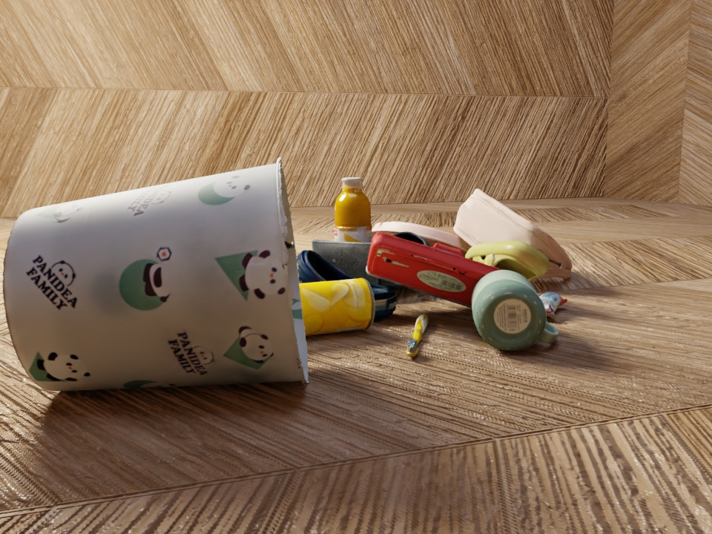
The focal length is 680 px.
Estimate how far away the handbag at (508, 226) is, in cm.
124.3
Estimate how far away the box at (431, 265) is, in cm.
95.2
